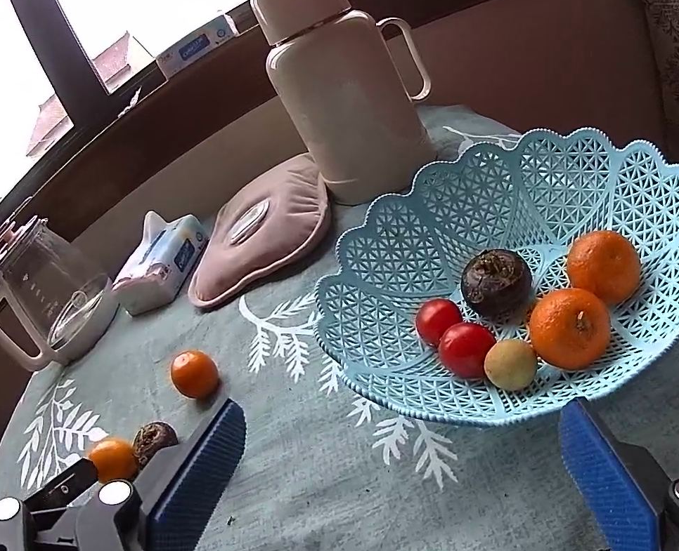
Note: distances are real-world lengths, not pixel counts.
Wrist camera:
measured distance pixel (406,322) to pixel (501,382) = 0.083 meters
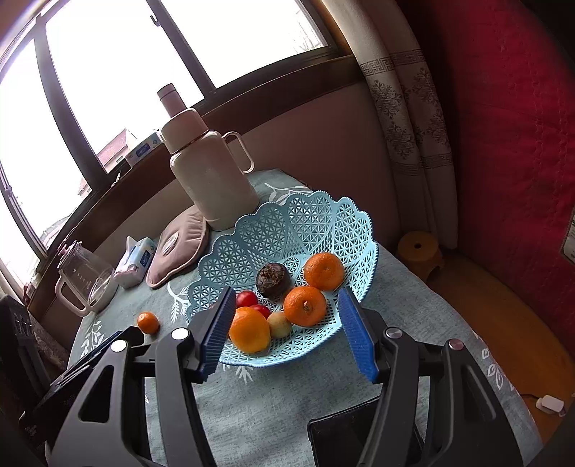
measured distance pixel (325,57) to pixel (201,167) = 0.716 meters
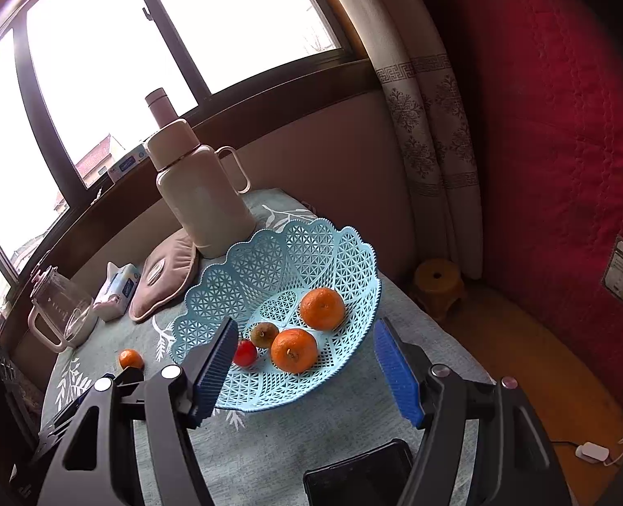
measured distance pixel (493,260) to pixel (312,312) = 0.948 meters
